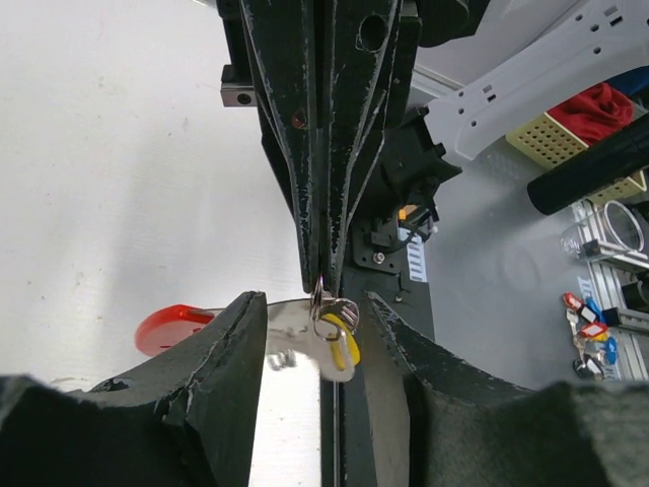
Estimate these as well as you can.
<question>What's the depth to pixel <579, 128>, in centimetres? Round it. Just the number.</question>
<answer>80</answer>
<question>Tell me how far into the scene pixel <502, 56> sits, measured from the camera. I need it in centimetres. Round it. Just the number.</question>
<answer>74</answer>
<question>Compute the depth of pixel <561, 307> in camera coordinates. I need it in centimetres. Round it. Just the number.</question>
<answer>70</answer>
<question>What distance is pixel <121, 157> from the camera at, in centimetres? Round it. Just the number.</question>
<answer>45</answer>
